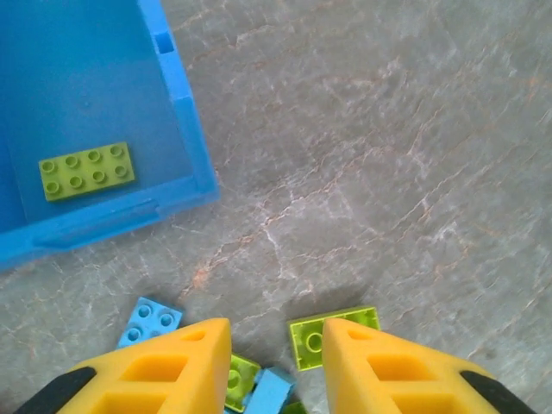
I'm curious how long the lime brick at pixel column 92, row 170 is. About 63 mm
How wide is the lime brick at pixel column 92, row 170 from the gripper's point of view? About 31 mm
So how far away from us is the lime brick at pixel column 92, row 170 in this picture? About 250 mm
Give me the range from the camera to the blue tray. About 276 mm
